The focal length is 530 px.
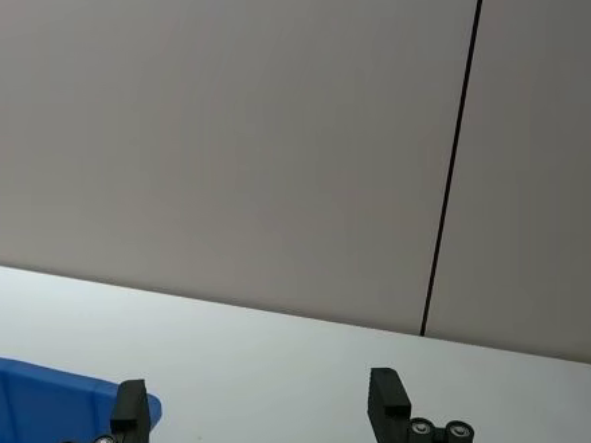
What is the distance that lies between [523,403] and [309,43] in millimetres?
381

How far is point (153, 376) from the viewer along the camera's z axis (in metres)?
0.48

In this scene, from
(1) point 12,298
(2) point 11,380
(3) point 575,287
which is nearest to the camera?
(2) point 11,380

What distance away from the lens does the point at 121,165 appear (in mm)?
585

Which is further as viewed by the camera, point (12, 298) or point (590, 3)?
point (12, 298)

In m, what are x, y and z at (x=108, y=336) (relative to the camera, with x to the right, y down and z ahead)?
(-0.197, 0.121, 0.534)

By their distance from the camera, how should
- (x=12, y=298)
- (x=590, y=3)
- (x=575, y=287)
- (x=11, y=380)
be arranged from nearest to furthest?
(x=11, y=380), (x=590, y=3), (x=575, y=287), (x=12, y=298)

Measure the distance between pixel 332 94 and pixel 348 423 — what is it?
30.2 cm

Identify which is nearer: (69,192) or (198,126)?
(198,126)

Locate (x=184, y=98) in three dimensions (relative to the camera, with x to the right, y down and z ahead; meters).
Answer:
(-0.115, -0.127, 0.547)

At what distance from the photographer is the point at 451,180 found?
0.52m

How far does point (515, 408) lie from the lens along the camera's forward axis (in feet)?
1.55

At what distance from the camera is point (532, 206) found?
20.16 inches

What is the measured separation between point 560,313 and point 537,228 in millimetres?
93

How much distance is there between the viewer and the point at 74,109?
22.50 inches

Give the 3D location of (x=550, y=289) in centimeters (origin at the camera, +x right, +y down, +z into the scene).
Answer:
(24.6, 6.7, 53.4)

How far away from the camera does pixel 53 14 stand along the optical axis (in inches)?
21.26

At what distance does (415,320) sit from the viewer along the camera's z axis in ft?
1.89

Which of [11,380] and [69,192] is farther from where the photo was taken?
[69,192]

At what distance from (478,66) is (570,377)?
30.3cm

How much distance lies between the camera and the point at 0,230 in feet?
2.13

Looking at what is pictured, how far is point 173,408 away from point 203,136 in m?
0.28

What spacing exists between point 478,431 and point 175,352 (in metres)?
0.29
